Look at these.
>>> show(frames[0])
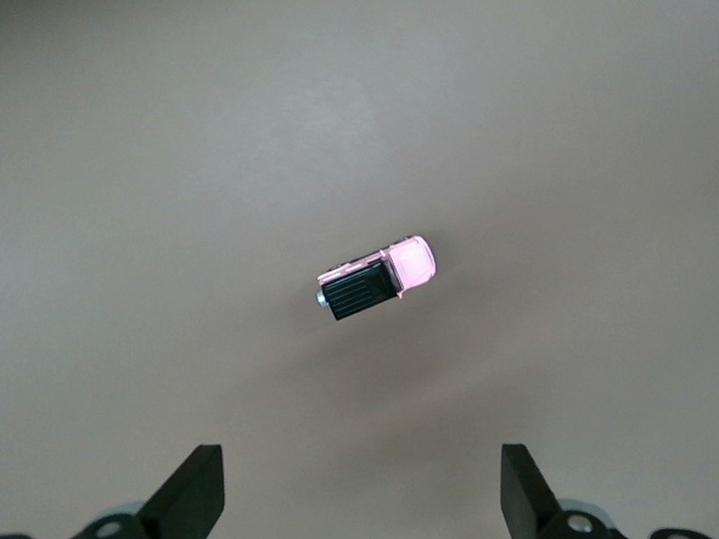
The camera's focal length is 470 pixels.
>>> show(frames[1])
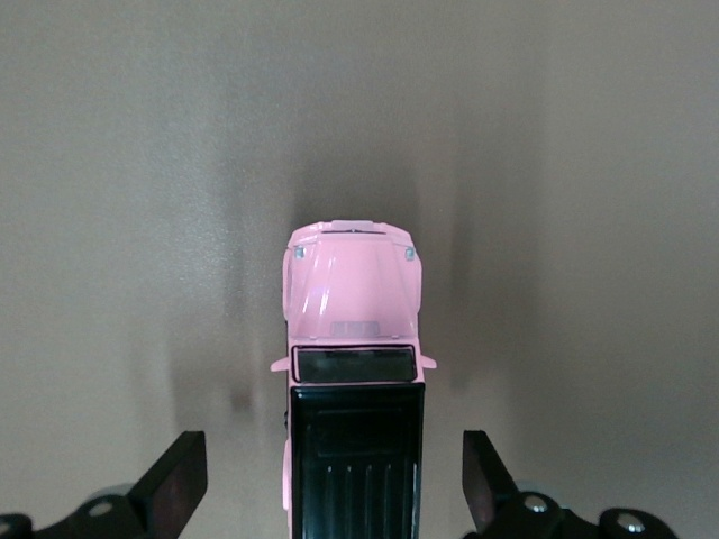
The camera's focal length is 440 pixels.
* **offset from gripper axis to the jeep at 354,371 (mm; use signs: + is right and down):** (8, -33)
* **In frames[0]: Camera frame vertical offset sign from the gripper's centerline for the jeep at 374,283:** up
